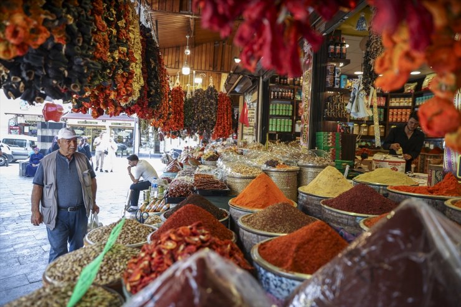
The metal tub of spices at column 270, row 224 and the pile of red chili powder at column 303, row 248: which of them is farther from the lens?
The farther one is the metal tub of spices.
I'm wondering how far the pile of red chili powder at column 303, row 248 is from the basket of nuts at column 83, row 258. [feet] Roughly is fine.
Estimated: 3 feet.
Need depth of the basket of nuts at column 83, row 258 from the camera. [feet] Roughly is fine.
Somewhere near 5 feet.
